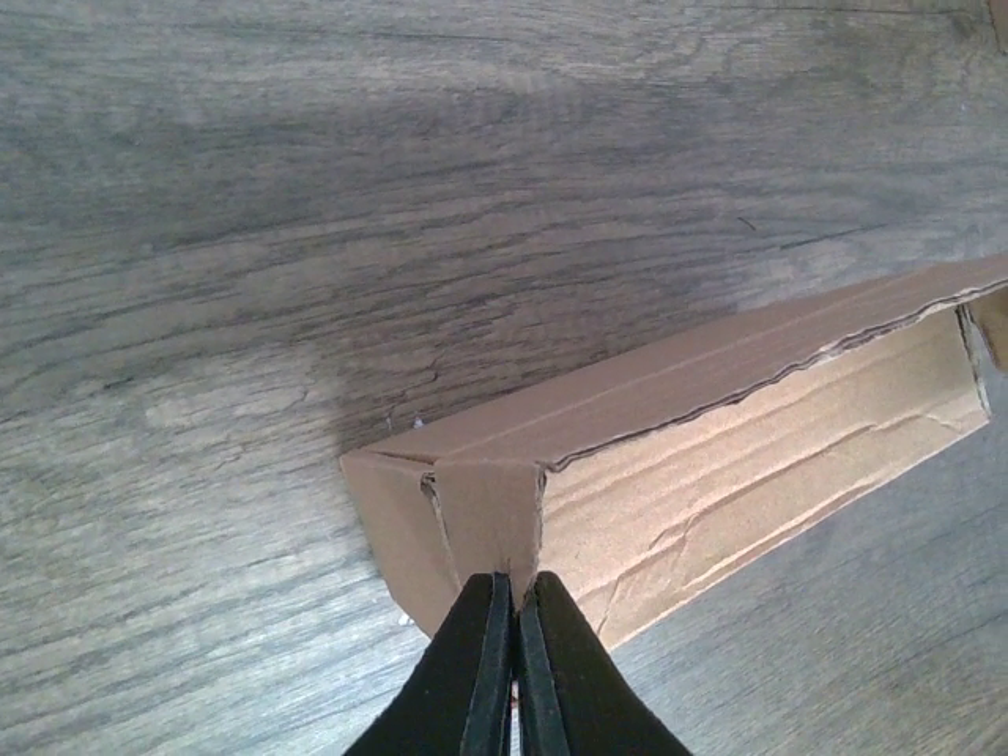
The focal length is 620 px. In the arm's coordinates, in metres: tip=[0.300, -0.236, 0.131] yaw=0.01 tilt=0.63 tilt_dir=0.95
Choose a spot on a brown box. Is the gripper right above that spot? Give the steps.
Brown box: pixel (641, 473)
Where the gripper would land: (387, 522)
Offset right in the image ≈ 0.049 m
Offset up in the image ≈ 0.017 m
Image right, in the arm's axes = (cos(yaw), sin(yaw)) = (cos(0.01), sin(0.01)) = (1.000, 0.010)
Image up, in the arm's axes = (-sin(yaw), cos(yaw)) = (-0.010, 1.000)
Move = offset right * image right + offset up * image up = 0.049 * (1.000, 0.010) + 0.017 * (-0.010, 1.000) = (0.049, 0.017) m
Target = tip + move = (0.300, -0.236) + (0.049, 0.017) = (0.349, -0.219) m
Length of the move = sqrt(0.049^2 + 0.017^2) = 0.052 m
Lined up (within 0.02 m)? 0.052 >= 0.02, so no
